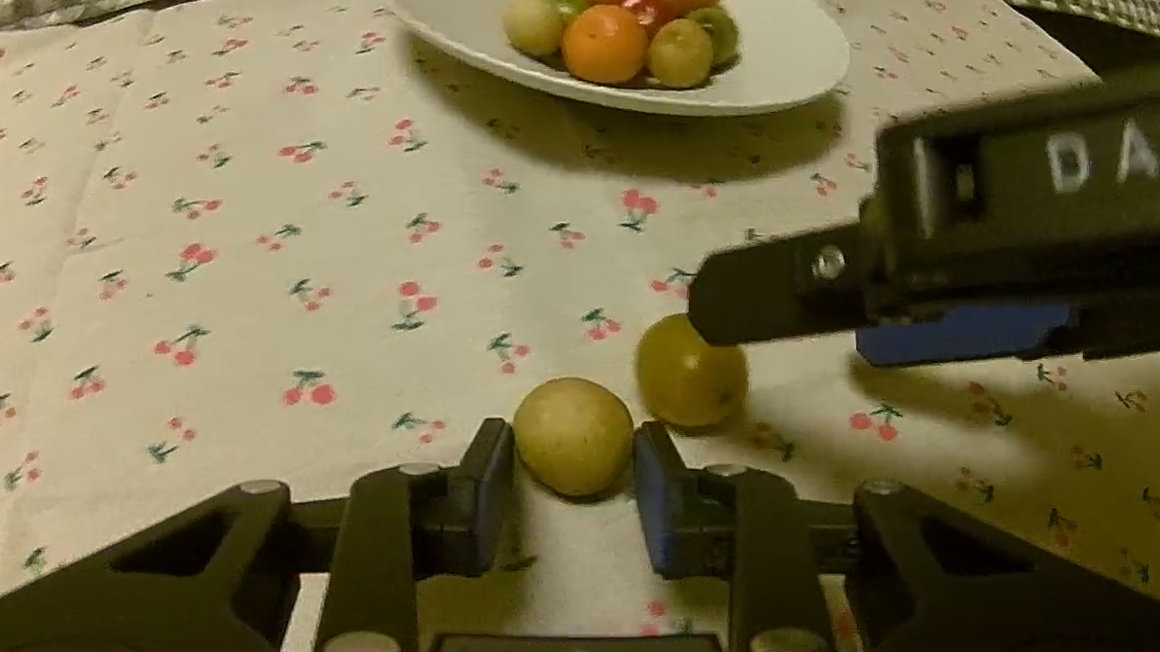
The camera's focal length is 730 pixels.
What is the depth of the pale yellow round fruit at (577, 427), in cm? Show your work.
True size: about 2.5 cm
Edge pixels: (545, 485), (601, 386)
Size in pixels = sqrt((601 - 545)^2 + (485 - 386)^2) = 114 px
Distance from the camera = focal length * true size / size in pixels = 730 * 2.5 / 114 = 16.0 cm
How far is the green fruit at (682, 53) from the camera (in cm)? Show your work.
True size: about 2.6 cm
Edge pixels: (648, 53), (712, 53)
Size in pixels = 712 - 648 = 64 px
Distance from the camera = focal length * true size / size in pixels = 730 * 2.6 / 64 = 29.7 cm
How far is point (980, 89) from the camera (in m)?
0.373
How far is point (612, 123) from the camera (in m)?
0.273
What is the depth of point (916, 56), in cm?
39.0
